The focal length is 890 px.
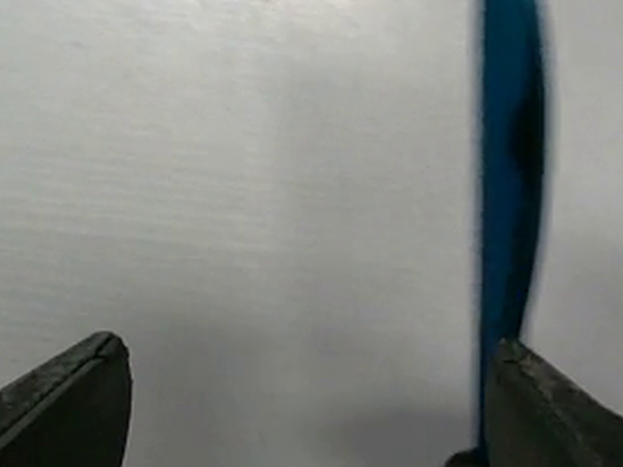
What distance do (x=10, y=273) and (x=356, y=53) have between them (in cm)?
14.1

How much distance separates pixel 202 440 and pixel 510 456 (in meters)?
0.22

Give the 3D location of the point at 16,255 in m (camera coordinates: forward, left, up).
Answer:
(0.305, 0.100, -0.007)

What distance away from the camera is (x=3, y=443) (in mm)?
97

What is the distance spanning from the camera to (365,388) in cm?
33.2

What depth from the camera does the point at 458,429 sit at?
34.1 centimetres

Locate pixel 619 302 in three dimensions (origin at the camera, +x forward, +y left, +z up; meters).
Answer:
(0.342, -0.120, -0.027)

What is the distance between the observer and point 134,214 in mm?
308

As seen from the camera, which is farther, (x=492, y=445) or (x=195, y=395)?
(x=195, y=395)

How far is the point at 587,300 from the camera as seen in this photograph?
1.115 ft

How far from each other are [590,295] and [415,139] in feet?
0.30

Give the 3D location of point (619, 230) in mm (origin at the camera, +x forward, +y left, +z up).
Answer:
(337, -118, 1)

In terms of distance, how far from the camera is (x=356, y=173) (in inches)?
12.51

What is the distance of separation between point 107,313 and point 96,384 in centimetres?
18.7

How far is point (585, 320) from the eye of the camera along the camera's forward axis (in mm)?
341

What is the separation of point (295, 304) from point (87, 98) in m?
0.10

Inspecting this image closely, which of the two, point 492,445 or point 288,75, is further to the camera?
point 288,75

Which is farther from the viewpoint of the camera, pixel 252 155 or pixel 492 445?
pixel 252 155

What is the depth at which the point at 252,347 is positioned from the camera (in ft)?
1.06

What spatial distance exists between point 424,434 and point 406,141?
0.11 metres

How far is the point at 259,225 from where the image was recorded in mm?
316
